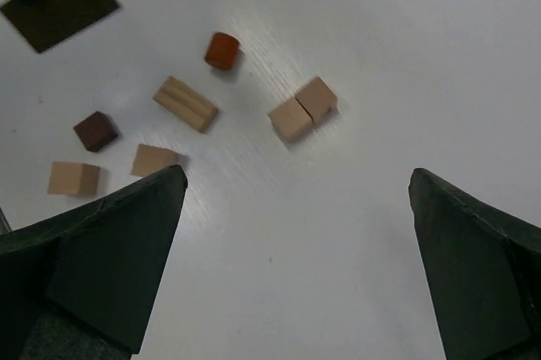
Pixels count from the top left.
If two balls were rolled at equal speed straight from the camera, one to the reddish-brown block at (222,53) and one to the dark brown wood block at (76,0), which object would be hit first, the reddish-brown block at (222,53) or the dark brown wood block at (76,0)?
The dark brown wood block.
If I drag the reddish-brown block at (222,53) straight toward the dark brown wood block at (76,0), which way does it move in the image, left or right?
Left.
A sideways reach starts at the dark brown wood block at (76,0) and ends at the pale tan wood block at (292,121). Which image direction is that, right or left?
Right.
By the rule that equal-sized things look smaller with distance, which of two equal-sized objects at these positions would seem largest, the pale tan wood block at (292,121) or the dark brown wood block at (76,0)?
The dark brown wood block.
